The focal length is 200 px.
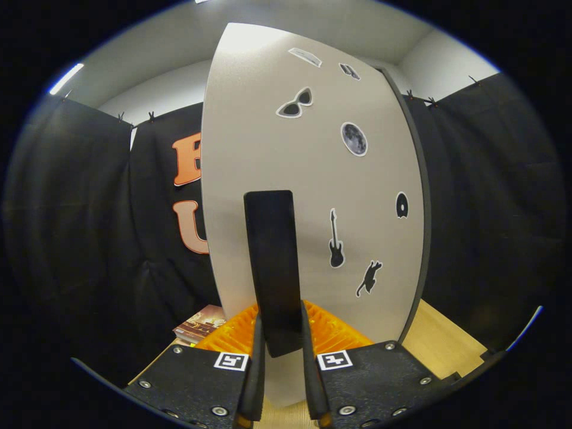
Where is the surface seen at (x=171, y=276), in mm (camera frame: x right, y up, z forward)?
(-635, -386, 902)

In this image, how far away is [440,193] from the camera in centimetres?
84.0

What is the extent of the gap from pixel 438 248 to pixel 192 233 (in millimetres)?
1354

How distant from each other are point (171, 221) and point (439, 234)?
1480mm

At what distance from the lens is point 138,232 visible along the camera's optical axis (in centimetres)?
88.2

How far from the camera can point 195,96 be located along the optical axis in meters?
1.058

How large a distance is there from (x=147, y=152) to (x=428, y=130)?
1692 millimetres

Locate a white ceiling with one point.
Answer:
(315, 30)

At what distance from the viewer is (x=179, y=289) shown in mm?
900

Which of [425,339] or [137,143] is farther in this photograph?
[137,143]

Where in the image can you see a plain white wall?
(160,89)

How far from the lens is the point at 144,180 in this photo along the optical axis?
90.7 cm

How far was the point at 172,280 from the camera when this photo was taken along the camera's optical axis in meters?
0.899

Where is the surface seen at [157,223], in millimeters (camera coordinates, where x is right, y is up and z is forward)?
(-709, -47, 914)

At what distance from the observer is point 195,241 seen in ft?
2.989

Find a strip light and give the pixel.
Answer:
(66,78)

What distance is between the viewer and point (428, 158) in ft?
2.846

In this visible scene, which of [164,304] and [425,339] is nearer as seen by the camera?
[425,339]

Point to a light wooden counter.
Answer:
[446, 342]

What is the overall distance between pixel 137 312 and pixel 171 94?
177.3 cm
